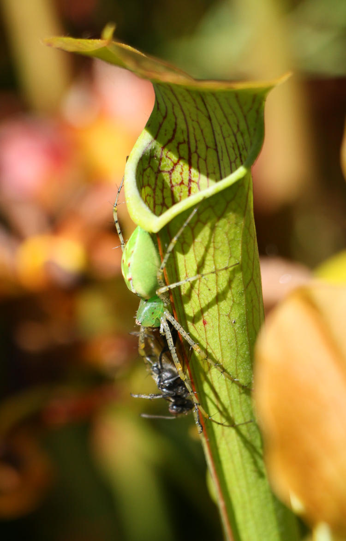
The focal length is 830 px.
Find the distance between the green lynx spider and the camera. 13.5 centimetres.
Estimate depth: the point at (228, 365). 11.7 centimetres.
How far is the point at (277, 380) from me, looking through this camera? 10.0 centimetres.
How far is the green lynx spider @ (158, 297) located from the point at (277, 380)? 3.9 centimetres.
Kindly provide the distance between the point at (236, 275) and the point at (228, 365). 1.3 centimetres.
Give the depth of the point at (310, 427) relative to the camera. 10.1 centimetres.
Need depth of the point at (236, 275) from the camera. 11.6 centimetres.
